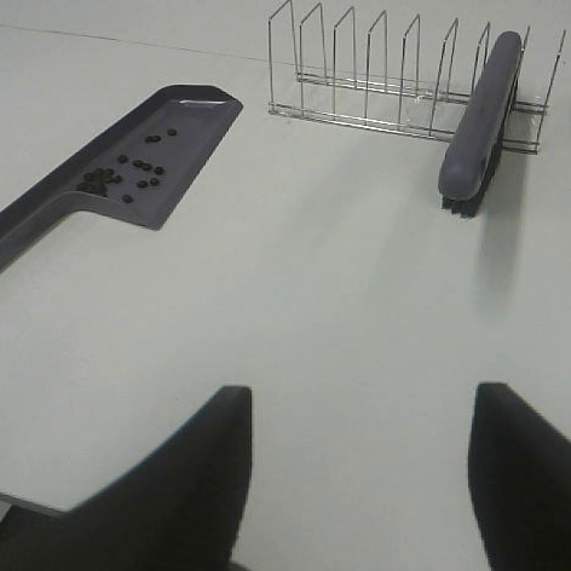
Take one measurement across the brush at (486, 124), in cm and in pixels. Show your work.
Real span ≈ 17.7 cm
Edge pixels: (449, 209), (522, 46)
Apparent span = √((522 - 449)² + (209 - 46)²) = 179 px
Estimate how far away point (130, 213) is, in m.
0.541
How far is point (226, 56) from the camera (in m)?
0.763
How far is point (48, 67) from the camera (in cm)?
73.1
